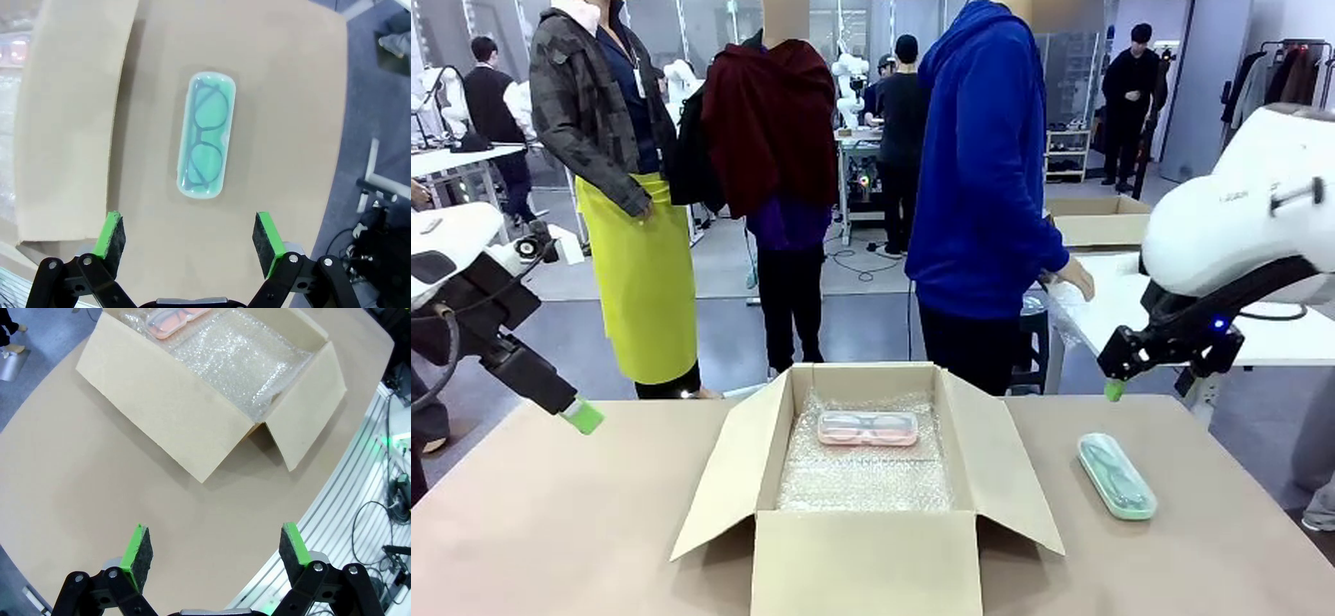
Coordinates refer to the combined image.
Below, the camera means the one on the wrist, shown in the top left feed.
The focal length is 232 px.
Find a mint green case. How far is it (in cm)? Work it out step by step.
Position in the image: (207, 136)
Endpoints: (196, 199), (214, 72)
Apparent span = sqrt((214 - 196)^2 + (199 - 72)^2) = 128 px
True span: about 17.3 cm
Depth = focal length * true span / apparent span = 232 * 17.3 / 128 = 31.4 cm
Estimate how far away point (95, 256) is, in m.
0.093
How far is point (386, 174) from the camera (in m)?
1.252
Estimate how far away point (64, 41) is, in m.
0.219
